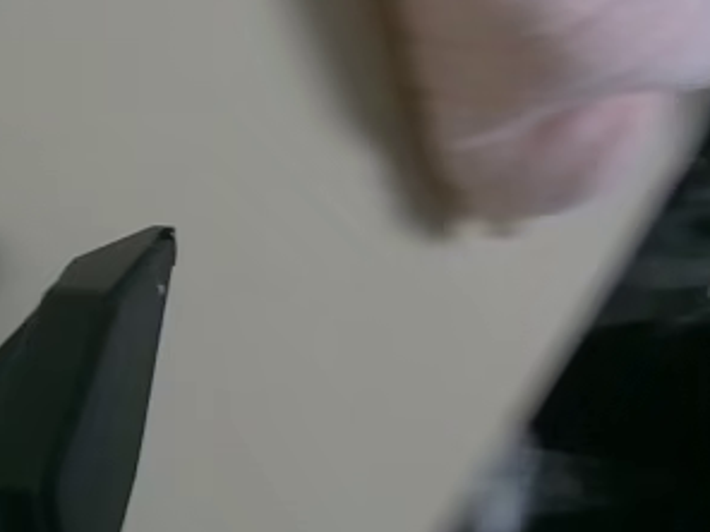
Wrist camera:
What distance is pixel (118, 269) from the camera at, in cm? Depth: 10.7 cm.
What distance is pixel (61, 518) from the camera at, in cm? Depth: 8.1 cm.
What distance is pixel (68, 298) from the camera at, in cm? Depth: 9.9 cm.
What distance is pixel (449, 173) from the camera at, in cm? Depth: 21.4 cm.
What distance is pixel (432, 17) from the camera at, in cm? Depth: 19.8 cm.
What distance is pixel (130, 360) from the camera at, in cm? Depth: 10.7 cm.
